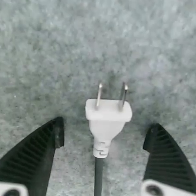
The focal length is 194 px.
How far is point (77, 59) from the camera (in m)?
0.102
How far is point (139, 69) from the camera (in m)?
0.104
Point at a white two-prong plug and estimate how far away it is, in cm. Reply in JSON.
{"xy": [108, 113], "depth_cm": 10.2}
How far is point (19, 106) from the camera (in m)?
0.116
